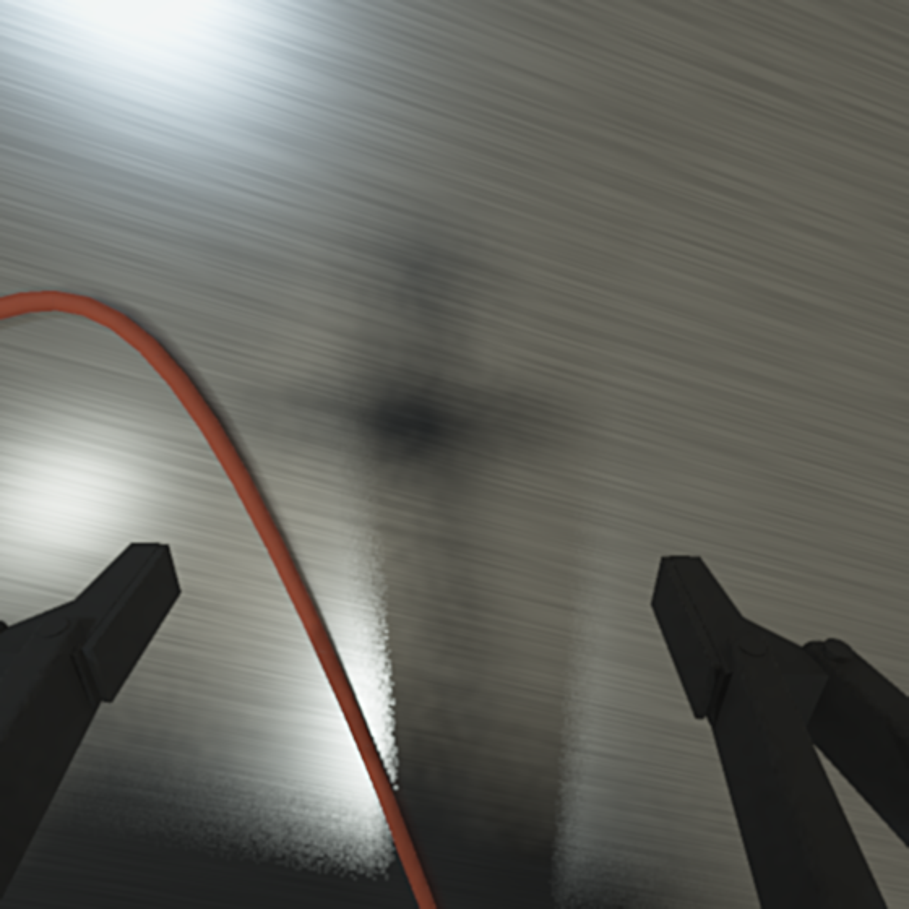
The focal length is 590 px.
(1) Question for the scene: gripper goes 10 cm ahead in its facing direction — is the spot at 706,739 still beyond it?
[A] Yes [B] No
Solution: B
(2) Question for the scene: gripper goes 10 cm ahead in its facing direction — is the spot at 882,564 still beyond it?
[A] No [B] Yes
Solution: A
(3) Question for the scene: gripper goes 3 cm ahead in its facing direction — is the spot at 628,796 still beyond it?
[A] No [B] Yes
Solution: B
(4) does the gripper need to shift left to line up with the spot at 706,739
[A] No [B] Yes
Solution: A
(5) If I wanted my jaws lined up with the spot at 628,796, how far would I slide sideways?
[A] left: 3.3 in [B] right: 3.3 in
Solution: B
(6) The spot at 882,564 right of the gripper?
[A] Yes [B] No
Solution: A
